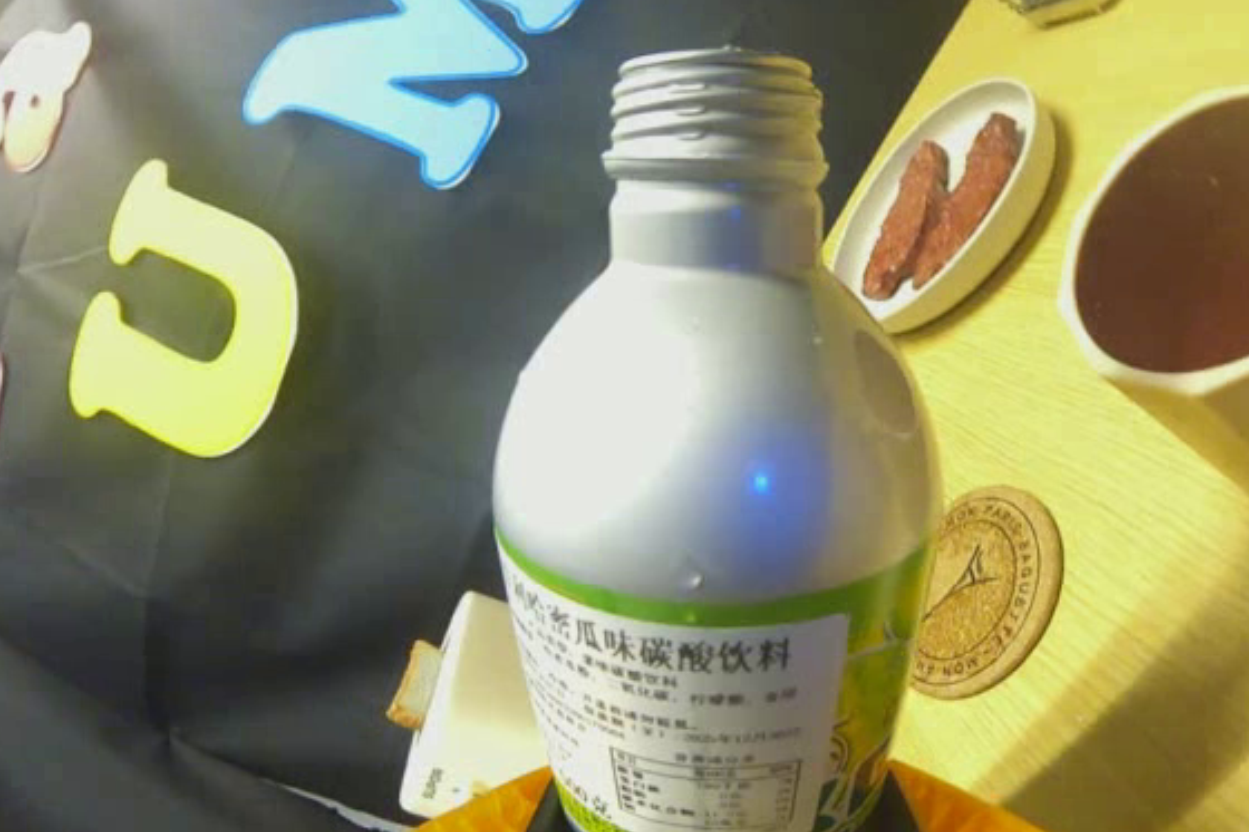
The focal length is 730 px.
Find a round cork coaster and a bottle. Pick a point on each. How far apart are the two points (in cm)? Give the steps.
Round cork coaster: at (998, 545), depth ≈ 25.9 cm
Bottle: at (719, 478), depth ≈ 7.6 cm
Offset in the image plane ≈ 10.4 cm
Depth offset = 25.9 − 7.6 = 18.3 cm
Straight-line distance = √(offset in the image plane² + depth offset²) = √(10.4² + 18.3²) = 21.0 cm
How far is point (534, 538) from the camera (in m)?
0.08
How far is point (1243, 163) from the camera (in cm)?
12.2
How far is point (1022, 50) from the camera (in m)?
0.44
